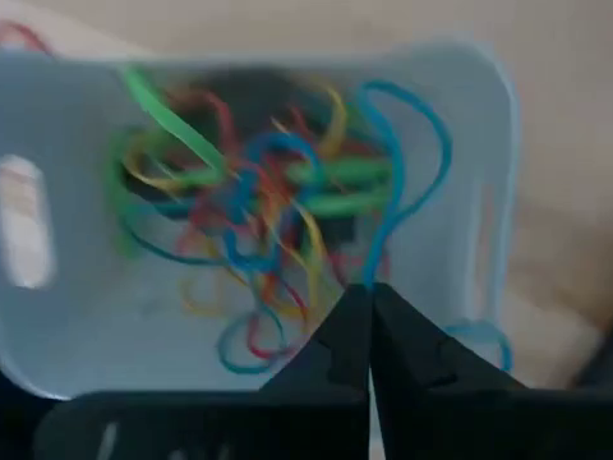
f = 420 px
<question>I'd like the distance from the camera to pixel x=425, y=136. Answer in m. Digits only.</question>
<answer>0.188</answer>
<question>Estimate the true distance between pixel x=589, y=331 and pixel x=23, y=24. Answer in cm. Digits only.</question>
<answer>33.6</answer>
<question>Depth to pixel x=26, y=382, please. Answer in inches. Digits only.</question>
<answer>7.0</answer>
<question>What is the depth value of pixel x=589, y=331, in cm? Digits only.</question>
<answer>19.9</answer>
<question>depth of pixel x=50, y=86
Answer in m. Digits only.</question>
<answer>0.175</answer>
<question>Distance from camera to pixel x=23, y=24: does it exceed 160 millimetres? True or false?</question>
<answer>True</answer>
